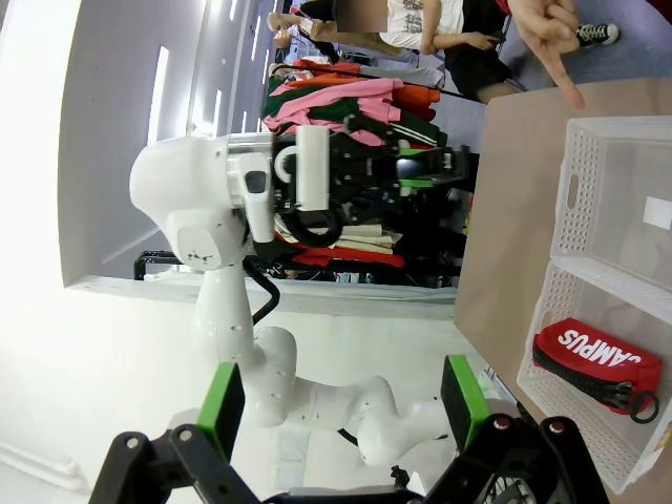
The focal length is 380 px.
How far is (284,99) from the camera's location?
167.3cm

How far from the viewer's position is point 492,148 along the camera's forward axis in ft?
2.703

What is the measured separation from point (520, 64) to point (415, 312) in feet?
5.257

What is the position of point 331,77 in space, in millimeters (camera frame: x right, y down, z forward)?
(-30, -841, 1643)

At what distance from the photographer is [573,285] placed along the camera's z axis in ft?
1.704

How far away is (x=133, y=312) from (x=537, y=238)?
1.747m

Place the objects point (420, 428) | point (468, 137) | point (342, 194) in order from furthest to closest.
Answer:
1. point (468, 137)
2. point (420, 428)
3. point (342, 194)

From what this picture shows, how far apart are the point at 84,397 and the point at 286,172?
2076 mm

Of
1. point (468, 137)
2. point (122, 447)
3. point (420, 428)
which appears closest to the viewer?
point (122, 447)

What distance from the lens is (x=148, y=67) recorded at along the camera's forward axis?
2.331 metres

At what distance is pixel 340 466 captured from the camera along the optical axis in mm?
1822

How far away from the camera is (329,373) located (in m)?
1.945

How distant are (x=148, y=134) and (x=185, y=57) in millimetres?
937

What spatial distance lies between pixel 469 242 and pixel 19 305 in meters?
2.170

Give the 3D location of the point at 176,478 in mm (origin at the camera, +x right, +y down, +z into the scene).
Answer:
(-46, 62, 89)

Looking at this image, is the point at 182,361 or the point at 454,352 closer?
the point at 182,361

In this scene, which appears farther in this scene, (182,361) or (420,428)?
(182,361)

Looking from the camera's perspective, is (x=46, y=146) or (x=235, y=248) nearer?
(x=235, y=248)

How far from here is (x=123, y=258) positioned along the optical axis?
7.873ft

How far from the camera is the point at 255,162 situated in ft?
1.242

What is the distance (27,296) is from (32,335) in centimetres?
22.4

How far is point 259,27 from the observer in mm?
4873

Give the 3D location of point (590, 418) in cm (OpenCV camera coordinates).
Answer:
(36.9, 23.5, 43.6)
